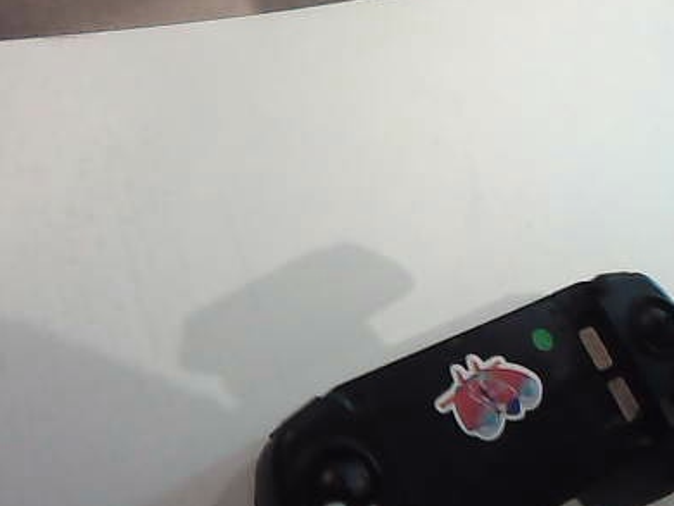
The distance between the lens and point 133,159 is 350 mm.
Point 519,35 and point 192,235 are 244 mm apart.
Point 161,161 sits 354 mm from the camera.
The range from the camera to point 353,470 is 284 mm.
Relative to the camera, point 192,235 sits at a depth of 345 mm.
